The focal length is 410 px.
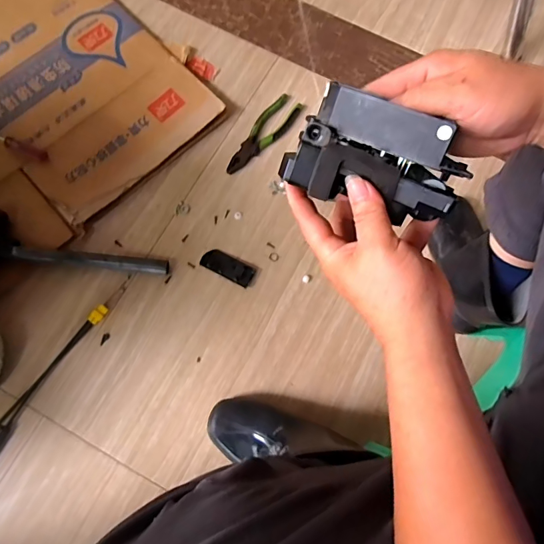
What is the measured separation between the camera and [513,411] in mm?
382

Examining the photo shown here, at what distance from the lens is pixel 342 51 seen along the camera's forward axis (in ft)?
2.828

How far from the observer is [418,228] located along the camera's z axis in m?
0.334

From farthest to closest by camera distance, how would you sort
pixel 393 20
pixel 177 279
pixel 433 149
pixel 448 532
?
pixel 393 20 > pixel 177 279 > pixel 433 149 > pixel 448 532

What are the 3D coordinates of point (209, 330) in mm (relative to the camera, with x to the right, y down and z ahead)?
(-109, 101, 713)

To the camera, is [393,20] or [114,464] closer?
[114,464]

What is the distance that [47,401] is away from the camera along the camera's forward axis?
69.1 cm

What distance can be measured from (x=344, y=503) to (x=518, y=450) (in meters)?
0.168

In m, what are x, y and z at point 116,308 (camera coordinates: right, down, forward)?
(-0.272, 0.063, 0.720)

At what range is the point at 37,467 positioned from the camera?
67.0 cm

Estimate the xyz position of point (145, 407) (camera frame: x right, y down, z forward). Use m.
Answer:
(-0.210, 0.224, 0.687)

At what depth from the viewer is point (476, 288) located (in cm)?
63.3

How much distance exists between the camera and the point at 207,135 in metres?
0.796

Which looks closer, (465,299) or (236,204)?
(465,299)

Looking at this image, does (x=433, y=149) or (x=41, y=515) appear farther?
(x=41, y=515)

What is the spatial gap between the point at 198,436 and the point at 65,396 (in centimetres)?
23.5

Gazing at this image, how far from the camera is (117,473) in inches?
25.85

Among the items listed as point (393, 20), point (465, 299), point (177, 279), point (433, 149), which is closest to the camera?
point (433, 149)

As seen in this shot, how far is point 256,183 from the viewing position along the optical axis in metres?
0.784

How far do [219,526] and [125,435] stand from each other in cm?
47.8

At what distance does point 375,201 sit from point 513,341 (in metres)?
0.415

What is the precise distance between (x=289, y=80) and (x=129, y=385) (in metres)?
0.662

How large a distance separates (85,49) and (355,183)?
31.40 inches
